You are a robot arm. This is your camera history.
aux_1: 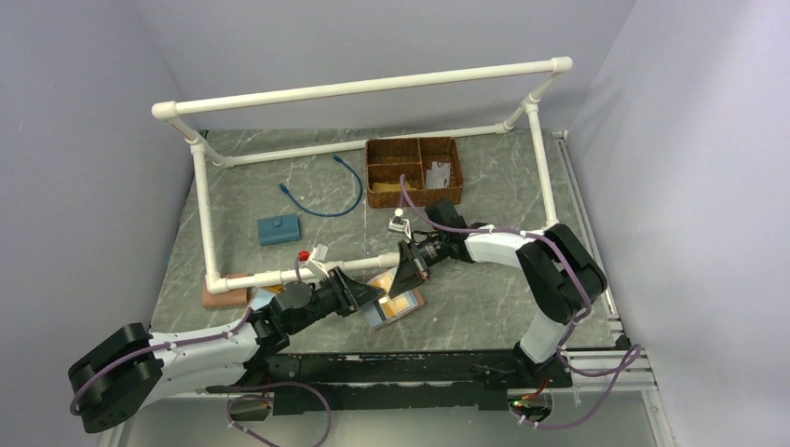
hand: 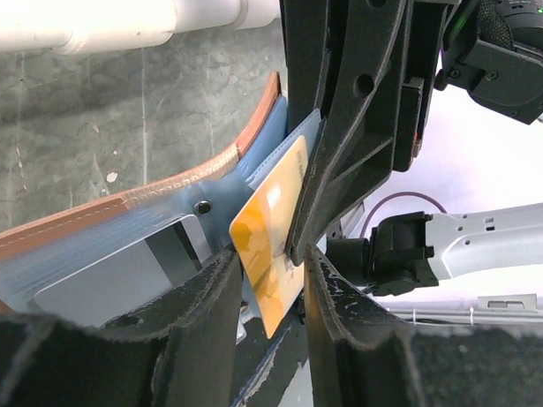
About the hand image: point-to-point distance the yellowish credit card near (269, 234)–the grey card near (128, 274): 5 centimeters
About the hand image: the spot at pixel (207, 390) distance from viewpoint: 8 centimeters
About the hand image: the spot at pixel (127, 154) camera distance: 24 centimeters
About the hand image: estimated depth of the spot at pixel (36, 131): 19 centimeters
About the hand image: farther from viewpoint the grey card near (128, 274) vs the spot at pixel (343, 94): the spot at pixel (343, 94)
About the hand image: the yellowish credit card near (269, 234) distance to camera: 15 centimeters
